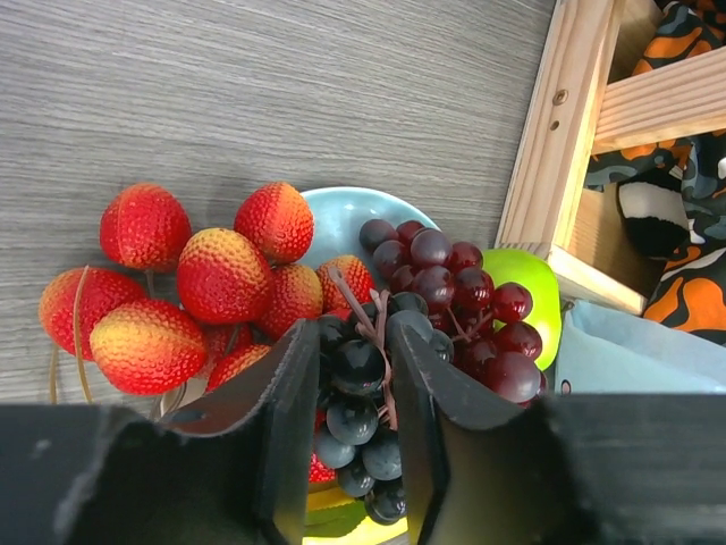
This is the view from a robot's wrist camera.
The strawberries near 221,273 or the pale plate near 352,216, farther from camera? -> the pale plate
The grapes near 459,295 is how far from the camera? -> 20.8 cm
Find the depth of the apple near 543,304. -> 23.5 cm
The grapes near 459,295 to the strawberries near 221,273, how far? -> 10.7 cm
Estimate depth: the point at 306,343. -> 11.7 cm
